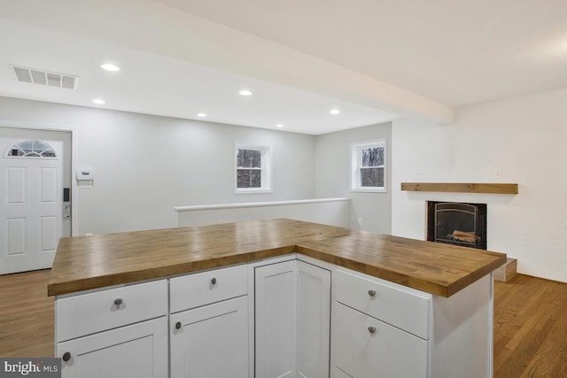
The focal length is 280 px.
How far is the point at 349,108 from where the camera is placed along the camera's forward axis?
175 inches

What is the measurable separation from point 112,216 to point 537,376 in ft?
16.9

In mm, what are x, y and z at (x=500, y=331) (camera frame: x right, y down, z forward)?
(1848, 1212, 2418)

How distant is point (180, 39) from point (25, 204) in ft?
12.4

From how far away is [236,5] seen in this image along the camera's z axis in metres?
1.83

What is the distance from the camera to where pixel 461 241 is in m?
4.40

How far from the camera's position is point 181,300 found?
1.28 meters

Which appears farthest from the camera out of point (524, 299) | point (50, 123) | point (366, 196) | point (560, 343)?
point (366, 196)

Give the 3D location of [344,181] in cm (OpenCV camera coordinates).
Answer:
(137, -18, 642)

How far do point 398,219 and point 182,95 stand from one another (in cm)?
409

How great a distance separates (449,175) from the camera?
446 centimetres

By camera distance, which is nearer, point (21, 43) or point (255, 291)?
point (255, 291)

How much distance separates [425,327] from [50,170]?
5036 millimetres

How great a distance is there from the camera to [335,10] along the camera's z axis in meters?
1.89

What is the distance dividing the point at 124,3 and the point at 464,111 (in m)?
4.49

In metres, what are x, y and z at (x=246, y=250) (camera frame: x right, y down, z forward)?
(-0.20, 0.33, 1.54)

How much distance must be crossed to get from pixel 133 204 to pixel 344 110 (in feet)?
12.3

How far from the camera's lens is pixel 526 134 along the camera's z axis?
3723 mm

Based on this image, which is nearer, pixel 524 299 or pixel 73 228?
pixel 524 299

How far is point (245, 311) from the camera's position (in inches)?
57.8

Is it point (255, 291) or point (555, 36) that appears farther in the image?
point (555, 36)

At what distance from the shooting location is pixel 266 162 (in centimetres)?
643

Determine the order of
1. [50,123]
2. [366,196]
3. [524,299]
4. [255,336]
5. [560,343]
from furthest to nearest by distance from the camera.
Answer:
[366,196] → [50,123] → [524,299] → [560,343] → [255,336]
